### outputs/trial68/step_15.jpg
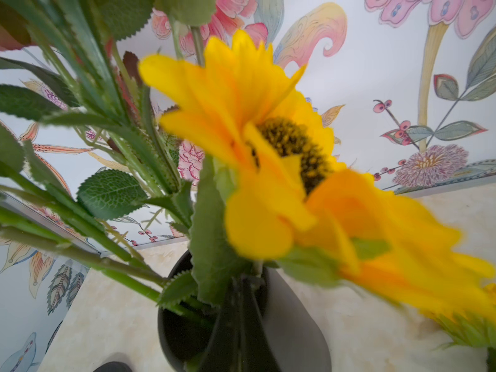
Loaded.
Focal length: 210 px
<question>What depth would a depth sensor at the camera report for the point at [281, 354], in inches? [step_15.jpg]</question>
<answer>Approx. 4.4 in.</answer>
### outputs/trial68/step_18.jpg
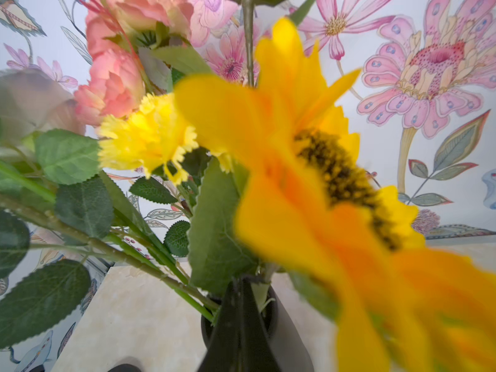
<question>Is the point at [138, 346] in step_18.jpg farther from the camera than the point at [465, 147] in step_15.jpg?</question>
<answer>Yes.</answer>
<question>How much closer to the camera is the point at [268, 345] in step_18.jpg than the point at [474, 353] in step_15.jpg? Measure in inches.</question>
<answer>6.1 in.</answer>
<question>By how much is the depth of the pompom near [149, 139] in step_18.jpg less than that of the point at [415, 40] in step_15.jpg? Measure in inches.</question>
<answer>5.0 in.</answer>
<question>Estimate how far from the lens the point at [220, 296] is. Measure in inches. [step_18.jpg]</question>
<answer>Approx. 3.6 in.</answer>
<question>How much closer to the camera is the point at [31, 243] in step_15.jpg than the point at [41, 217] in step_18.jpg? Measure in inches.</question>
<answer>1.2 in.</answer>
